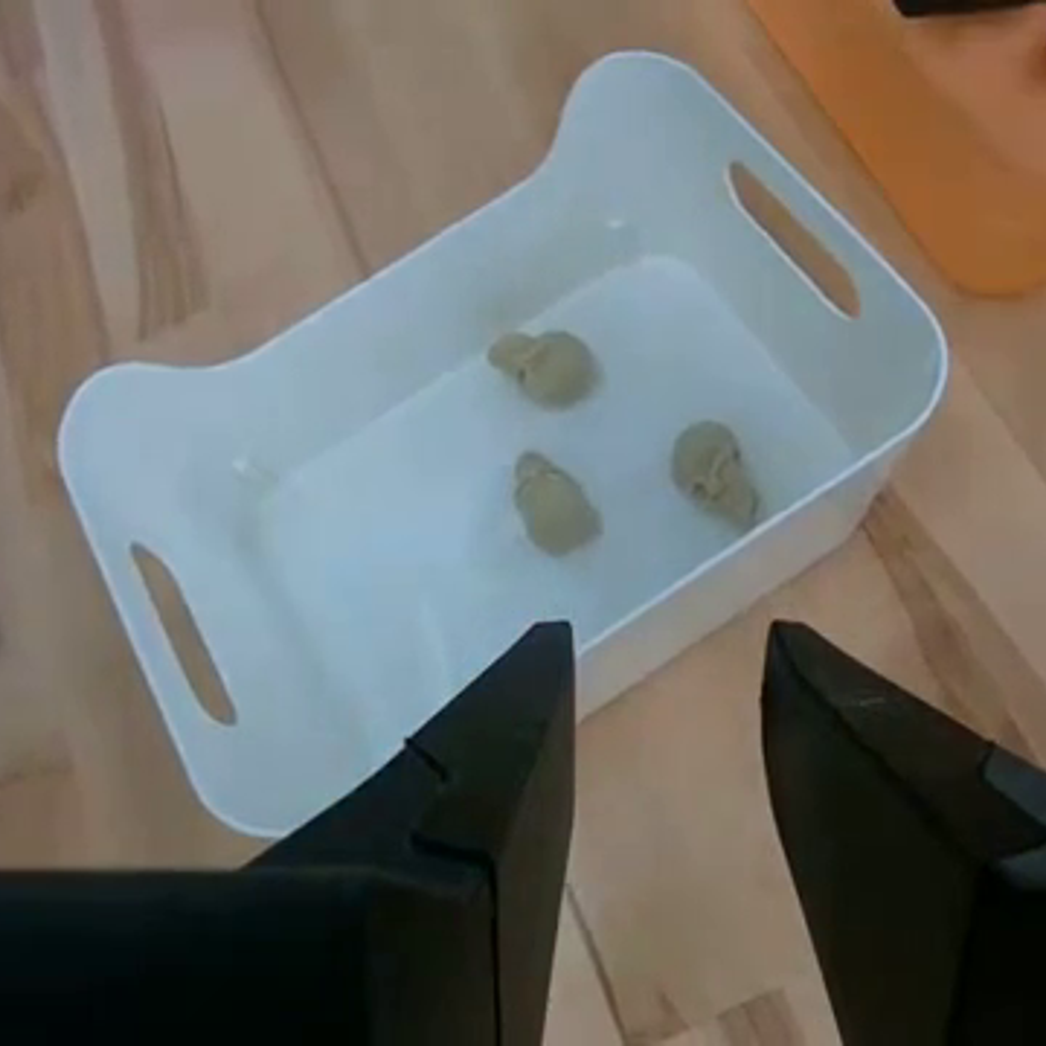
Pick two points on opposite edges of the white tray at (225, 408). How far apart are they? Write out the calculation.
Actual size ≈ 19.5 cm
Edges: (144, 666), (850, 227)
Size in pixels = √((850 − 144)² + (666 − 227)²) = 831 px
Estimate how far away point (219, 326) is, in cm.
34.7
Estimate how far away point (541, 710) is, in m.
0.082
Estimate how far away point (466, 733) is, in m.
0.077
